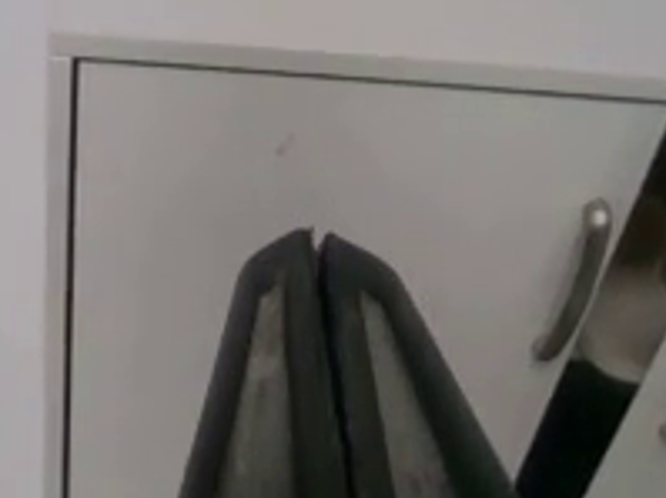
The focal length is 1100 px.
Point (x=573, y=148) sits 38.1 centimetres from the camera.
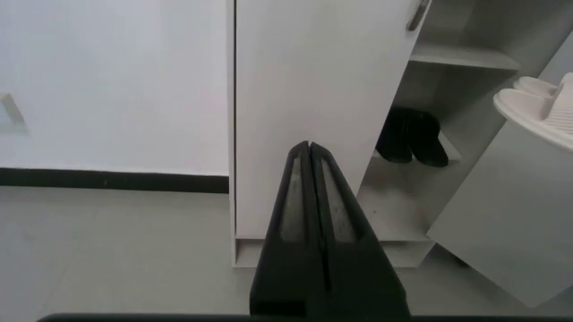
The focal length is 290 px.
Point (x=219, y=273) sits 60.7 centimetres from the camera.
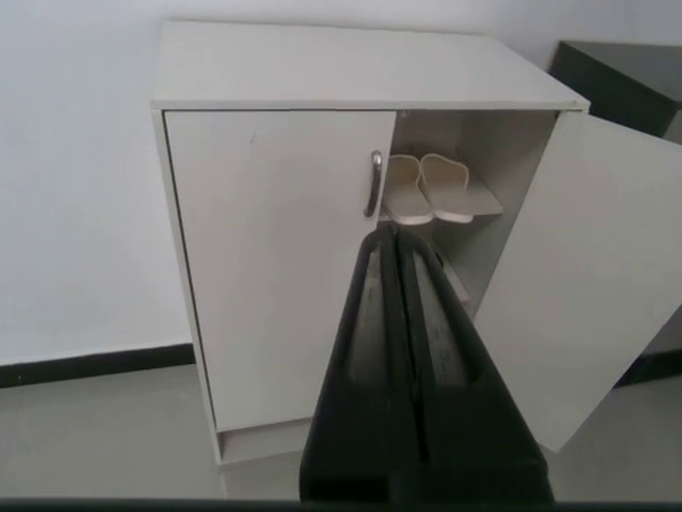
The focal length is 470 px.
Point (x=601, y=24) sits 65.8 centimetres from the camera.
